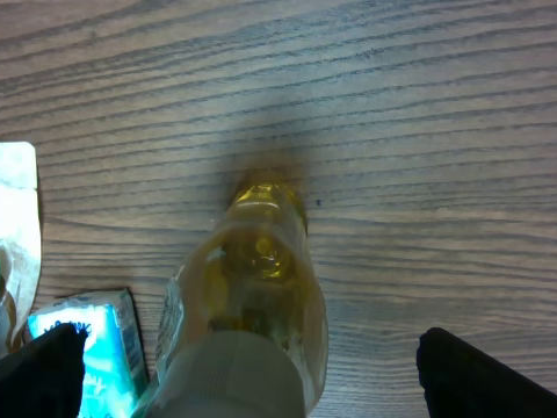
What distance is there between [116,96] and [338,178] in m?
0.132

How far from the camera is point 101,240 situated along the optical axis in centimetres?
22.0

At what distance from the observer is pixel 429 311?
224 millimetres

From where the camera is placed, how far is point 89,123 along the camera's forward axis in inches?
8.19

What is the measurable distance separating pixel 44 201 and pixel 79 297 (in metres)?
0.061

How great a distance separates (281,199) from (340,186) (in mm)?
41

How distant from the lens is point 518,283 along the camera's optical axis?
22.0 cm

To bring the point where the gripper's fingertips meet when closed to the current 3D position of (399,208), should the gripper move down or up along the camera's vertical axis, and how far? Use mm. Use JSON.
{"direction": "up", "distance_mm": 35}

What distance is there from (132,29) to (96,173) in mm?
82

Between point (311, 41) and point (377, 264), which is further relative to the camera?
point (377, 264)

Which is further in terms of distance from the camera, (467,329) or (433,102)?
(467,329)

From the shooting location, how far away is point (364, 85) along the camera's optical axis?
0.663ft

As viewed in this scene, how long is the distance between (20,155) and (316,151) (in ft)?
0.559

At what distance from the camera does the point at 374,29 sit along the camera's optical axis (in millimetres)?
197

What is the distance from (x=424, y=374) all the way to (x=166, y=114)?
0.578 feet

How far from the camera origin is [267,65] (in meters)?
0.201

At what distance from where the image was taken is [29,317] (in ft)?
0.669

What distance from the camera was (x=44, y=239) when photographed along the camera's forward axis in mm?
220

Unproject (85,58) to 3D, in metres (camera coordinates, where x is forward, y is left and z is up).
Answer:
(0.202, 0.107, 0.083)

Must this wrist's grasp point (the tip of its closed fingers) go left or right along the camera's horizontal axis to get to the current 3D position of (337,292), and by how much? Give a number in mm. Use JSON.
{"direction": "right", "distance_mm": 39}

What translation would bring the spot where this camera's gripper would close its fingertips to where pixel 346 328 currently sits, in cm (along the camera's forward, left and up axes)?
(13.2, -4.5, -3.6)

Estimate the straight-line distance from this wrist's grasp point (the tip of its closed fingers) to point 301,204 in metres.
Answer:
0.126

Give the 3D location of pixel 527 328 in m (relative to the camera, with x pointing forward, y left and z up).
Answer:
(0.224, -0.144, -0.069)

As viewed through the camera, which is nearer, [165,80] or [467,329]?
[165,80]

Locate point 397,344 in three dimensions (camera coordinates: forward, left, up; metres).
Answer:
(0.228, -0.071, -0.081)
